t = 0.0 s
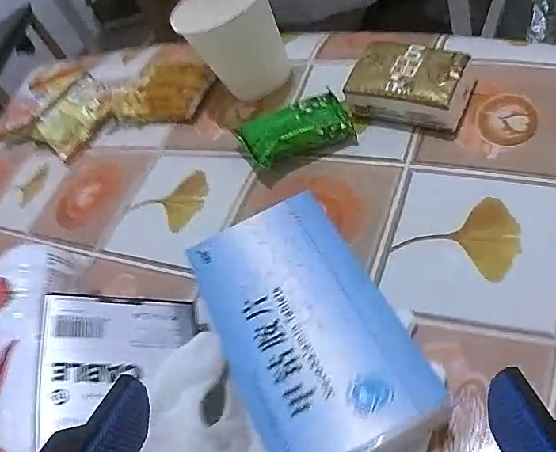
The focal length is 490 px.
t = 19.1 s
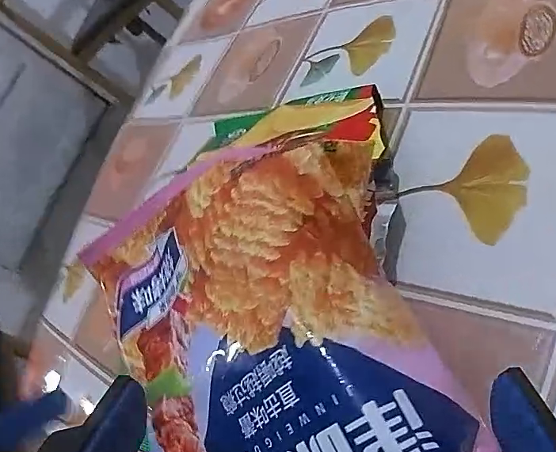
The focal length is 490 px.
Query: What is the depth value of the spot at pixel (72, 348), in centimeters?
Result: 33.1 centimetres
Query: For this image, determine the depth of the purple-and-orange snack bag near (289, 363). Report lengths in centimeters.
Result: 13.1 centimetres
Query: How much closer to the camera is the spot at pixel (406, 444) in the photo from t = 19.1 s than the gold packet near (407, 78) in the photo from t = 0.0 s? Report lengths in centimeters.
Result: 18.0 centimetres
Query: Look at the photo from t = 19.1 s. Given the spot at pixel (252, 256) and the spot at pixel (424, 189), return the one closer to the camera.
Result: the spot at pixel (252, 256)
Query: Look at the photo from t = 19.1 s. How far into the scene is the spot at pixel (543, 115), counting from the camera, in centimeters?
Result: 18.6 centimetres
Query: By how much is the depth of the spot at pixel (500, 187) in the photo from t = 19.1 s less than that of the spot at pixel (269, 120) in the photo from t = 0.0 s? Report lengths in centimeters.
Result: 13.4 centimetres
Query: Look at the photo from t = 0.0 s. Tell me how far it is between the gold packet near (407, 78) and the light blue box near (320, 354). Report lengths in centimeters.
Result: 18.6 centimetres
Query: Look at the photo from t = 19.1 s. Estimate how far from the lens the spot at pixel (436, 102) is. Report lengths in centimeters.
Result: 22.8 centimetres
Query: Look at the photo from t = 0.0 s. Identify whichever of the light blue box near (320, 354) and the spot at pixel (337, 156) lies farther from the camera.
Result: the spot at pixel (337, 156)
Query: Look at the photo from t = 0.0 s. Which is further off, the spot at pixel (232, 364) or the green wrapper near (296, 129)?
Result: the green wrapper near (296, 129)
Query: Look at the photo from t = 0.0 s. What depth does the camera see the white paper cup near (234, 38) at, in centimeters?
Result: 32.0 centimetres
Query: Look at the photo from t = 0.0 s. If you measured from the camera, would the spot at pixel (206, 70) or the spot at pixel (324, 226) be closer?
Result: the spot at pixel (324, 226)
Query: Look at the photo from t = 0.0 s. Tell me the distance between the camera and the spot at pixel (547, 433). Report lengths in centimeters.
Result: 7.9 centimetres
